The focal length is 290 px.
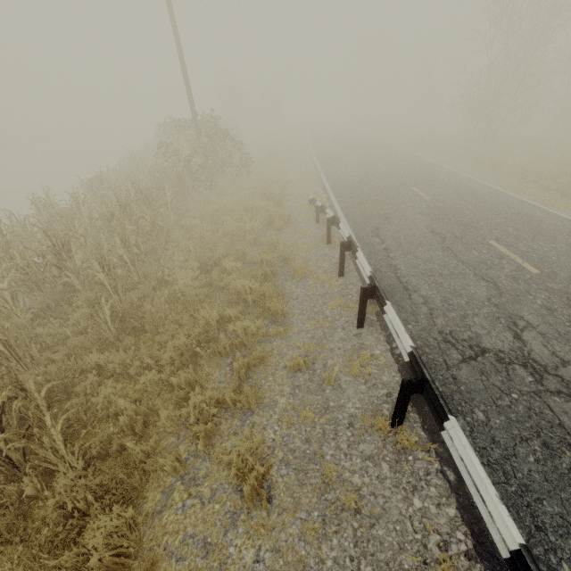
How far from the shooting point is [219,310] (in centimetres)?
612

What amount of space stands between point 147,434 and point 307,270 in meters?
5.08

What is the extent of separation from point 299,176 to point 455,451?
16.6m

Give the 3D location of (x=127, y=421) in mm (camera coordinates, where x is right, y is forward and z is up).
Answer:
(-2297, 4141, -1973)

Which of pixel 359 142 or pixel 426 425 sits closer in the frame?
pixel 426 425

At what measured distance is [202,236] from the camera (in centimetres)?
1003

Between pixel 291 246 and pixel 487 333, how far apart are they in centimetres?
548

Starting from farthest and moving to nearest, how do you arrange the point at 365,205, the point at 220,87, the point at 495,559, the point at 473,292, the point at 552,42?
the point at 220,87, the point at 552,42, the point at 365,205, the point at 473,292, the point at 495,559

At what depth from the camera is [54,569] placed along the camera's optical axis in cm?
302

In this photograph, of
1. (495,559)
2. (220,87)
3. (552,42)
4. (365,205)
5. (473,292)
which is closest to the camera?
(495,559)

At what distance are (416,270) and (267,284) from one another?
3.64m

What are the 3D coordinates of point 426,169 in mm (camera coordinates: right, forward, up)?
(7921, 16094, 6563)

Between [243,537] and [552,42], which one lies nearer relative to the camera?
[243,537]

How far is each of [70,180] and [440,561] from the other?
28.1 meters

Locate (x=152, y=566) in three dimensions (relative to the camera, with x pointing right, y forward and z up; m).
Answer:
(-1.33, 2.85, -2.80)

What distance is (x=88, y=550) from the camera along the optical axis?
3035 mm

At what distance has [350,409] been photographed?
421 centimetres

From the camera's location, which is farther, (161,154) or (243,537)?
(161,154)

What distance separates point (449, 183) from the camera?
43.7 ft

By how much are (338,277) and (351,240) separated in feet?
3.23

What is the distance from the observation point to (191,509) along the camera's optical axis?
3.27 m

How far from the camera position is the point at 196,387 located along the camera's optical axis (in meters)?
4.05
